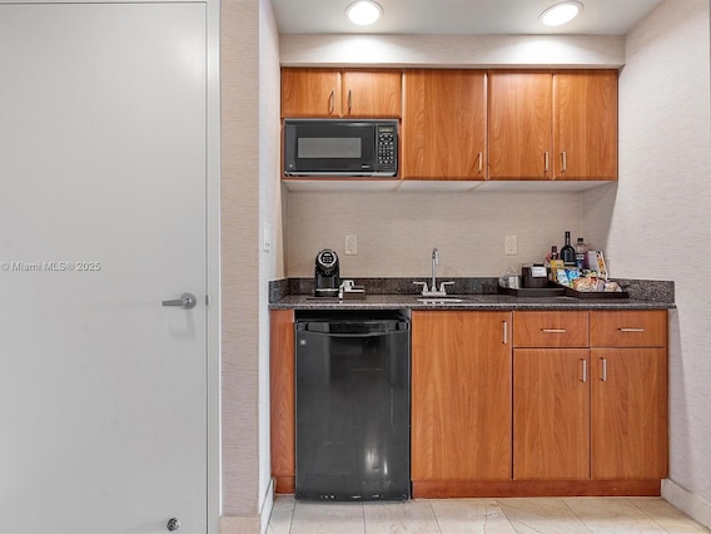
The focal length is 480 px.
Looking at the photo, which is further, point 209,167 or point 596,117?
point 596,117

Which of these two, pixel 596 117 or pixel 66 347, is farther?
pixel 596 117

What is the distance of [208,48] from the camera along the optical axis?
1821 mm

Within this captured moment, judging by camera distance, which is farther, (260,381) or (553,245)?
(553,245)

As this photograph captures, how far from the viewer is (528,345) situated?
7.24ft

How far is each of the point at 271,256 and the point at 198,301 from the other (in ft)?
1.63

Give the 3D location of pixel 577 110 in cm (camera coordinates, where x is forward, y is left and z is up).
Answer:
(258, -119, 83)

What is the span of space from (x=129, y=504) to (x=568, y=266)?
2528 mm

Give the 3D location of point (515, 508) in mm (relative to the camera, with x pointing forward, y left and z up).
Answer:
(2169, -718, -1086)

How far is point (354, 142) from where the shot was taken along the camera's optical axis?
8.21ft

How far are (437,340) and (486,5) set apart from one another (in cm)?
158

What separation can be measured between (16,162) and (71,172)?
217mm

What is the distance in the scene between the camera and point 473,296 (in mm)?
2764

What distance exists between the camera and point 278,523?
2020 mm

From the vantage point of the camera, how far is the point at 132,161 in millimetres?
1804

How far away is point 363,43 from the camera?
2485 mm

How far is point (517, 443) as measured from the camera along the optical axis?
2.20 meters

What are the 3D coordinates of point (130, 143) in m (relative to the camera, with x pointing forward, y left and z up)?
(1.80, 0.87, 0.47)

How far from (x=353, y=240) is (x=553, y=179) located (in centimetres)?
116

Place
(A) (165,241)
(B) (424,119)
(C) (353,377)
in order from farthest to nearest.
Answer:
(B) (424,119)
(C) (353,377)
(A) (165,241)

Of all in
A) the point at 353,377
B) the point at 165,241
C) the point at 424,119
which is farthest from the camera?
the point at 424,119

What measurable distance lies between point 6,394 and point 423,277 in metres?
2.11

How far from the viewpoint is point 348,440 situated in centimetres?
215
